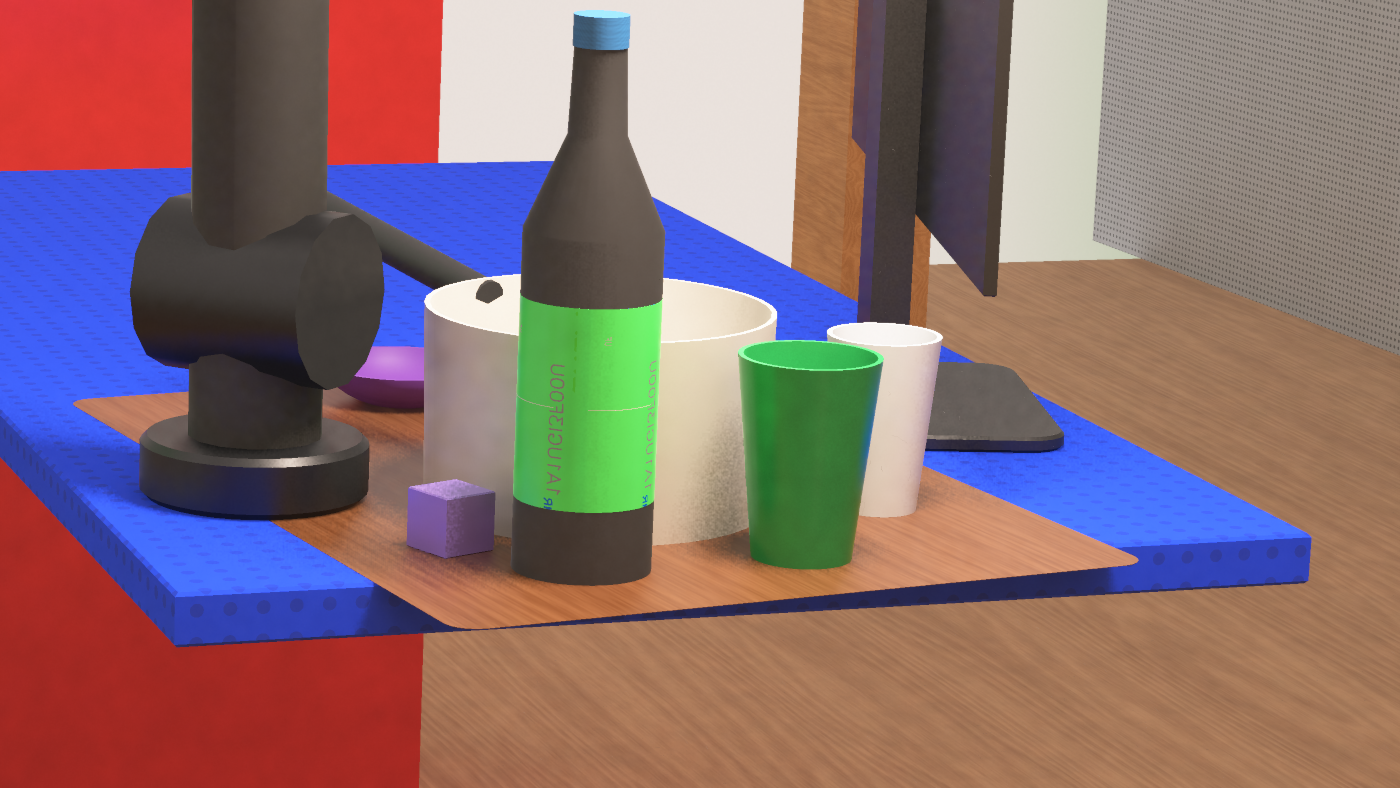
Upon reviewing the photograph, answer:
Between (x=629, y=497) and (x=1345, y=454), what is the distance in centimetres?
411.8

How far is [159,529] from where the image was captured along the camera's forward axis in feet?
8.222

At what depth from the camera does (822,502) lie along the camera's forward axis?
2469 millimetres

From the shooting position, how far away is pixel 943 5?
8.994 ft

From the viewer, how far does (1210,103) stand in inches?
300.05

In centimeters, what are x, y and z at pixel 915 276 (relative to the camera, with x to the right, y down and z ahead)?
(28.1, -15.3, 594.3)

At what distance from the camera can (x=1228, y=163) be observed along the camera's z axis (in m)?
7.578

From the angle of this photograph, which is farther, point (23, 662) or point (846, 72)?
point (846, 72)

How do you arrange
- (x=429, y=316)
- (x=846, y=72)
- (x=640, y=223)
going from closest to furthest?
(x=640, y=223) → (x=429, y=316) → (x=846, y=72)

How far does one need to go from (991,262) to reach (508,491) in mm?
306

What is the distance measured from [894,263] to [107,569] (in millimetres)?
573

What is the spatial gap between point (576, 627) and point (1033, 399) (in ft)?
8.242

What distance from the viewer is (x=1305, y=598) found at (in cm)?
563.4

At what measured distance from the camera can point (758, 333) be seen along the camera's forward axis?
8.325 feet

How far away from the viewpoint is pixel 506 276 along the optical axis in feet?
8.716

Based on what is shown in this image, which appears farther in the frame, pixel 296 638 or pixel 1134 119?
pixel 1134 119

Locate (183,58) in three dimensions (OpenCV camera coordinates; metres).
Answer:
(-0.470, -0.305, 4.145)
